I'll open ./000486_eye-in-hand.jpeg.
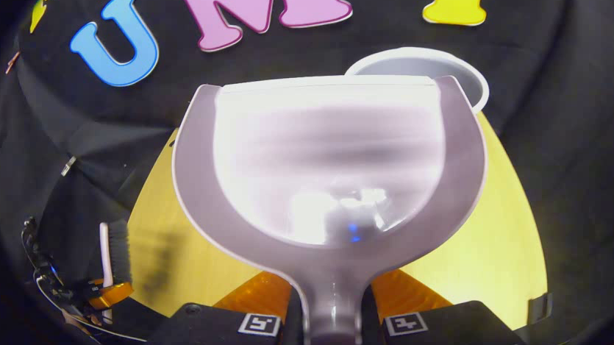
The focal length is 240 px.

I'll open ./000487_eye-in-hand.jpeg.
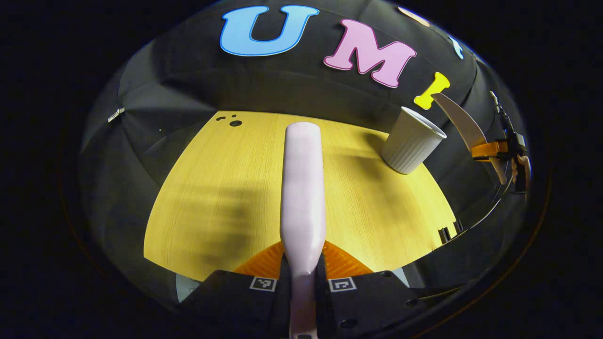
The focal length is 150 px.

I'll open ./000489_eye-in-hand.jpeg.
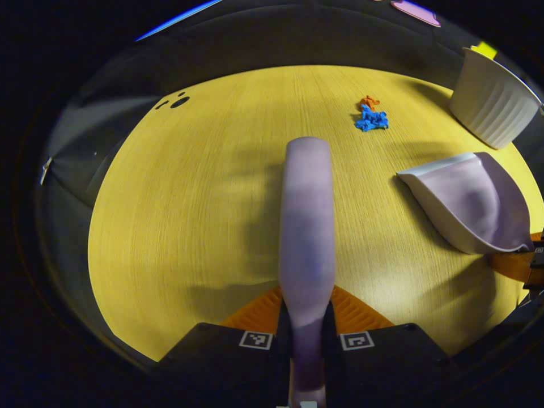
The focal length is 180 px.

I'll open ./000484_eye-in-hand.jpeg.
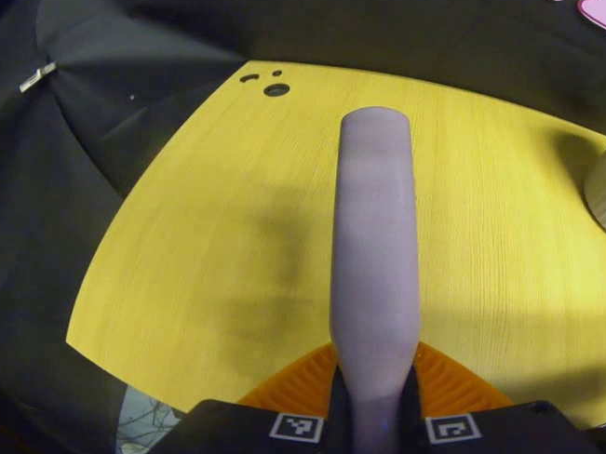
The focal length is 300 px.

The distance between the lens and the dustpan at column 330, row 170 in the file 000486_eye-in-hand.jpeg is 16 cm.
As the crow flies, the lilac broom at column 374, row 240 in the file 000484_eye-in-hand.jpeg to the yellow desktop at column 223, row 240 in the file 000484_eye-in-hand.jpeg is 30 cm.
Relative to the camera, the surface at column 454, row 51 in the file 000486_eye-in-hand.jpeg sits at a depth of 38 cm.
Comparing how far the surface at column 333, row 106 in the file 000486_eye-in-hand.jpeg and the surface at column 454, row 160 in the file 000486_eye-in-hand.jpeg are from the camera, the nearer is the surface at column 454, row 160 in the file 000486_eye-in-hand.jpeg.
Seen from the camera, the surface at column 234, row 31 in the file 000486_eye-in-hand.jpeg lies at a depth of 39 cm.
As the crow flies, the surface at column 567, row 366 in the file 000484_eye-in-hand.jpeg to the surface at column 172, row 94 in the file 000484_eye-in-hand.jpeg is 98 cm.
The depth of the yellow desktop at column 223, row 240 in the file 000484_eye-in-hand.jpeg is 38 cm.
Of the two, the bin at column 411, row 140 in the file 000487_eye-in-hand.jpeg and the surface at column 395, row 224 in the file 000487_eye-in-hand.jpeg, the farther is the bin at column 411, row 140 in the file 000487_eye-in-hand.jpeg.
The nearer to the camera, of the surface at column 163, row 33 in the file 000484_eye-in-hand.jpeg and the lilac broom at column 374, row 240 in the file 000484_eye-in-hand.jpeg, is the lilac broom at column 374, row 240 in the file 000484_eye-in-hand.jpeg.
